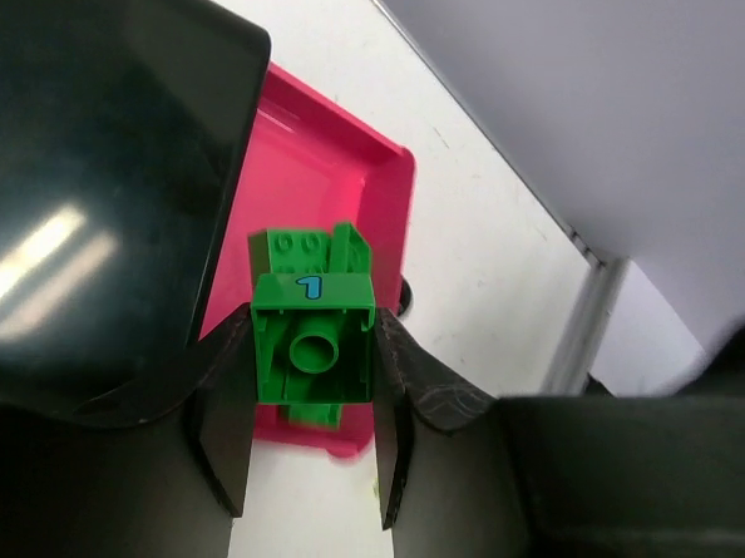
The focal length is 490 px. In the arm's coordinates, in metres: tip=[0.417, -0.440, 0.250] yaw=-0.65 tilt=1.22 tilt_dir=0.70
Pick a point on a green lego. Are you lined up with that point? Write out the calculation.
Green lego: pixel (314, 354)
Going straight down, the gripper lands at: (316, 317)
Error right in the image ≈ -0.006 m
Error up in the image ≈ -0.012 m
Image right, in the arm's axes = (cos(yaw), sin(yaw)) = (cos(-0.65), sin(-0.65)) = (0.796, -0.605)
Image up, in the arm's axes = (-sin(yaw), cos(yaw)) = (0.605, 0.796)
Move = error right · image right + error up · image up = -0.006 · (0.796, -0.605) + (-0.012) · (0.605, 0.796) = (-0.012, -0.006) m
Goal = tip + move = (0.417, -0.440) + (-0.012, -0.006) = (0.405, -0.446) m
Length of the move = √((-0.012)² + (-0.006)²) = 0.013 m
Lined up (within 0.02 m)? 0.013 < 0.02, so yes
